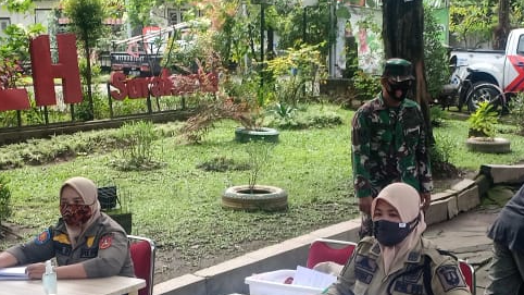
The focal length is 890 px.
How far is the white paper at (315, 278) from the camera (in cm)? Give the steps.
Opposite edges: (295, 270), (336, 281)
Real size ~ 21.6 cm
Apparent size = sqrt((336 - 295)**2 + (281 - 270)**2) = 42 px
Distance from the camera = focal length * real size / apparent size = 890 * 21.6 / 42 = 457.7 cm
